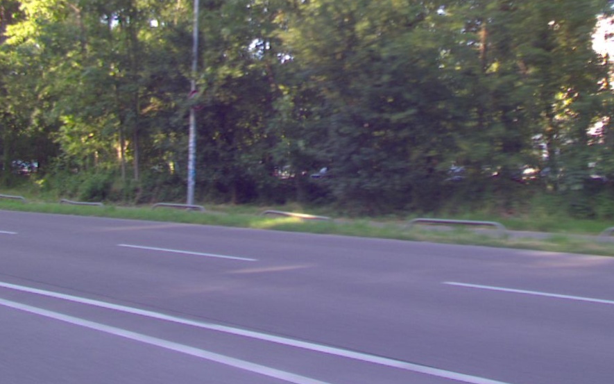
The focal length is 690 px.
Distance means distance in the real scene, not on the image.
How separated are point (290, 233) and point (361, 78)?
486 cm

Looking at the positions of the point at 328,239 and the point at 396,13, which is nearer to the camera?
the point at 328,239

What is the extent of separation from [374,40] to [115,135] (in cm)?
1227

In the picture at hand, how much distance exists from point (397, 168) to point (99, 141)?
13.6 meters

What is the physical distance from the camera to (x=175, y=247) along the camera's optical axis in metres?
11.3

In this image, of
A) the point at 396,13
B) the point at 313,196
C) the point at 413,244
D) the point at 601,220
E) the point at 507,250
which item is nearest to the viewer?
the point at 507,250

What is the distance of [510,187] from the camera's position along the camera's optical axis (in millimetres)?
16644

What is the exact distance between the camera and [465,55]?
733 inches

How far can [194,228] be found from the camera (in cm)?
1436

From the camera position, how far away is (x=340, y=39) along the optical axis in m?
15.7

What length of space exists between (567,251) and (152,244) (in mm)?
6650

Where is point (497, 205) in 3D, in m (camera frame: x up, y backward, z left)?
(-0.30, -15.98, -4.40)

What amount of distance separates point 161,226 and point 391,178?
5.59 metres

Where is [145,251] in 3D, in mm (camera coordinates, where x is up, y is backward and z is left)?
(-888, -10966, 2516)

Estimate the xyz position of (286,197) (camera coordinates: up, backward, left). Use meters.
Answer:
(-0.16, -22.04, 0.63)

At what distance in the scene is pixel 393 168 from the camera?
16.3m

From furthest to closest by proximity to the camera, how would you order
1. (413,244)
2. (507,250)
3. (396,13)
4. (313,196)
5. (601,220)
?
1. (313,196)
2. (396,13)
3. (601,220)
4. (413,244)
5. (507,250)

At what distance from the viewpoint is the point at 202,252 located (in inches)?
427

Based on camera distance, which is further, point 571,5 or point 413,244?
point 571,5

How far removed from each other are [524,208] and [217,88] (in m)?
8.54

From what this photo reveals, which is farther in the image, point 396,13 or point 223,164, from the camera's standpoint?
point 223,164

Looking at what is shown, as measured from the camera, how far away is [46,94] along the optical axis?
108 ft

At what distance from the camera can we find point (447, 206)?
20.1 metres
